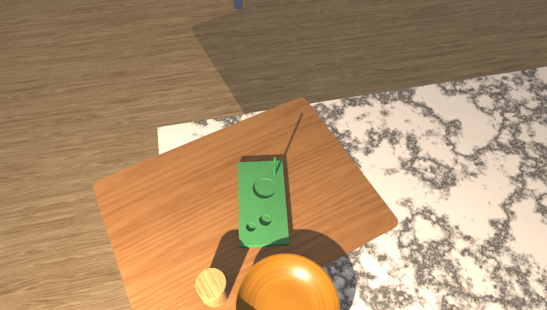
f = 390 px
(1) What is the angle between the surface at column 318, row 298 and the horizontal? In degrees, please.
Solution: 32
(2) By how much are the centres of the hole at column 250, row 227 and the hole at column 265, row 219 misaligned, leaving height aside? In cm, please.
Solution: 2.9
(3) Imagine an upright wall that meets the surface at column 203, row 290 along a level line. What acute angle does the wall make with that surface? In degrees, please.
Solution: 90
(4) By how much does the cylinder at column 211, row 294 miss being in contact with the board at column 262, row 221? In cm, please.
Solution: 6.1
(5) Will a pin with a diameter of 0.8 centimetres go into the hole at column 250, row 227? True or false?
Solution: True
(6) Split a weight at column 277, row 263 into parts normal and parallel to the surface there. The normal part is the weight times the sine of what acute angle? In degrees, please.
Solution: 39
